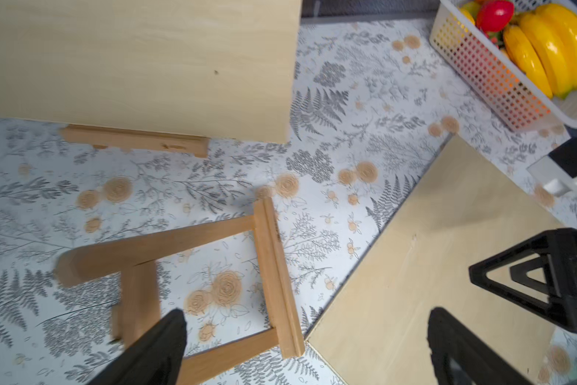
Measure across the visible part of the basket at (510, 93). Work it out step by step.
True size ~ 25.6 cm
Opposite edges: (478, 92), (569, 0)
Size in the image = sqrt((569 - 478)**2 + (92 - 0)**2) = 129 px
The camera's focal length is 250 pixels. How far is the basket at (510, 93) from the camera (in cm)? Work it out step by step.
Depth = focal length * true size / size in the image = 250 * 25.6 / 129 = 49.6 cm
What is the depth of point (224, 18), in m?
0.270
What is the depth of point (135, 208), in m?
0.378
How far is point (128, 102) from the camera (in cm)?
33.1
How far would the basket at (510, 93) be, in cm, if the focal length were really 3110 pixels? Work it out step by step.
Depth = focal length * true size / size in the image = 3110 * 25.6 / 129 = 617.2 cm
